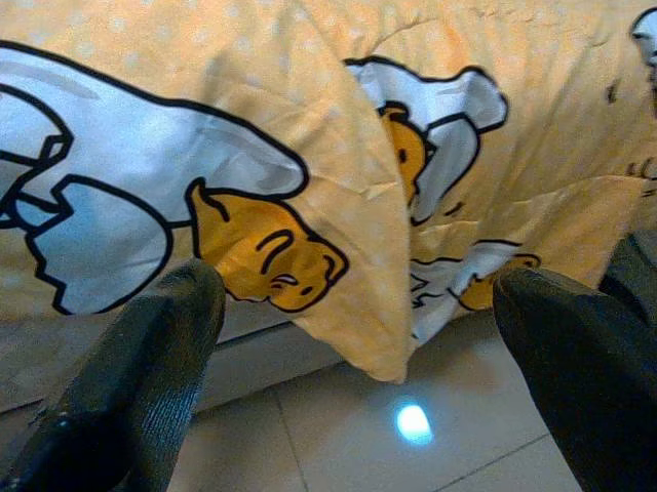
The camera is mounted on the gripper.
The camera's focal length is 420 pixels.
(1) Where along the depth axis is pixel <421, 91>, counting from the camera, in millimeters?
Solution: Approximately 299 mm
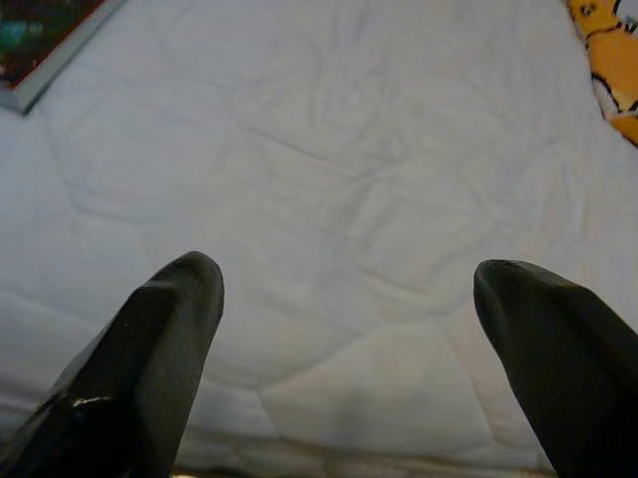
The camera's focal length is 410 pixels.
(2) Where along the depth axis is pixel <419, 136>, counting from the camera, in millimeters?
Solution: Approximately 330 mm
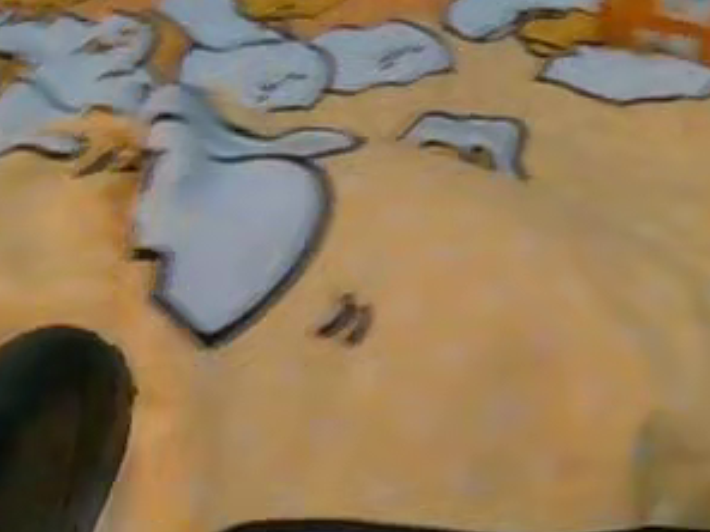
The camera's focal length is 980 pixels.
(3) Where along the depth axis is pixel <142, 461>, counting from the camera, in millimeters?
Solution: Approximately 326 mm
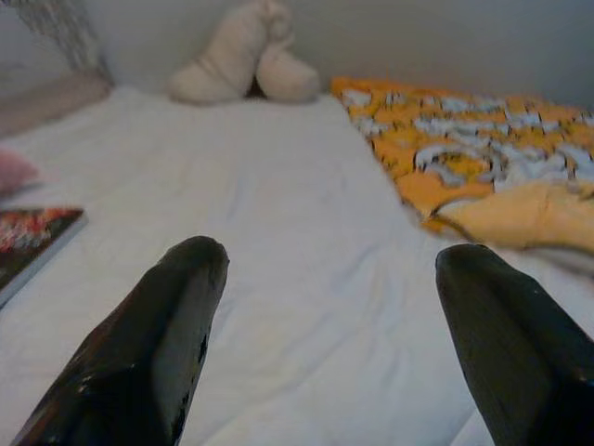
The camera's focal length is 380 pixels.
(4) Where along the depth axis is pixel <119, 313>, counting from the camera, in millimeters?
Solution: Approximately 66 mm
